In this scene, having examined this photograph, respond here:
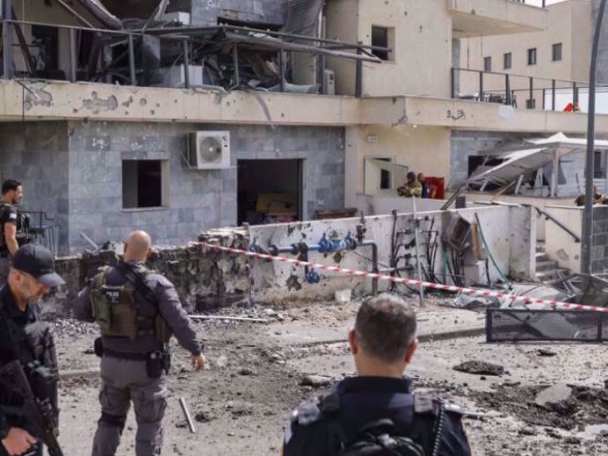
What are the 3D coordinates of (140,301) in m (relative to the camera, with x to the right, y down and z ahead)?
(-1.01, 0.46, 5.87)

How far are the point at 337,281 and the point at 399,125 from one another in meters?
6.89

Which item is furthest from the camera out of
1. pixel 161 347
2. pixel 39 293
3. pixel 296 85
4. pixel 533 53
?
pixel 533 53

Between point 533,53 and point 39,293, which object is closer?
point 39,293

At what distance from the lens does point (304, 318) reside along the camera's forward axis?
13.0 meters

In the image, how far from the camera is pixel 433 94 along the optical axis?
22876 millimetres

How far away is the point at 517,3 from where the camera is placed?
24.8 m

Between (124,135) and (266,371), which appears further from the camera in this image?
(124,135)

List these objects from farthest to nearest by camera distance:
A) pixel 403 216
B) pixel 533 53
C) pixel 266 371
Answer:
1. pixel 533 53
2. pixel 403 216
3. pixel 266 371

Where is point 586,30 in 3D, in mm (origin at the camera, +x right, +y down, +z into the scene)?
(13705, -9593, 45514)

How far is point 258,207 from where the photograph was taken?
2133 cm

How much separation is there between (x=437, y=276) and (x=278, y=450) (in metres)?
8.98

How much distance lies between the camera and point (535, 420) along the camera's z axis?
7.96 meters

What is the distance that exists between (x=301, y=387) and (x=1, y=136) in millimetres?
10451

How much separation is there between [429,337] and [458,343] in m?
0.39

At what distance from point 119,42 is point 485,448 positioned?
1195 centimetres

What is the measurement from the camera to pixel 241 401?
336 inches

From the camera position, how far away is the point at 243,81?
62.5ft

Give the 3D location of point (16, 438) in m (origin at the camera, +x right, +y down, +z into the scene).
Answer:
(-1.32, 0.97, 4.36)

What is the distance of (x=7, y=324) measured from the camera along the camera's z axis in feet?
14.7

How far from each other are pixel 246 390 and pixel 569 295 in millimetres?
6234

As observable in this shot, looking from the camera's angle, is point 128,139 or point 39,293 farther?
point 128,139

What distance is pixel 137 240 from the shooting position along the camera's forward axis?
19.9ft
